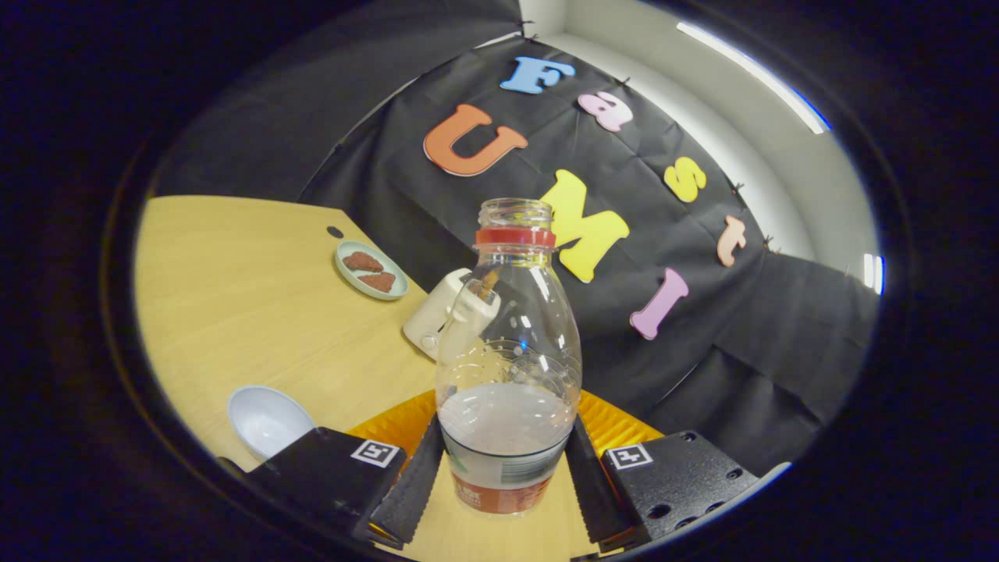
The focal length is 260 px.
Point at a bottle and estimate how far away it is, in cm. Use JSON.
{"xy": [508, 353], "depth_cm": 8.3}
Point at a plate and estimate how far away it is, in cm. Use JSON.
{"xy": [348, 247], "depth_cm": 53.5}
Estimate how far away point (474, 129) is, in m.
0.725
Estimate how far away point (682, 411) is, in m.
0.772
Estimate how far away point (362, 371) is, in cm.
30.5
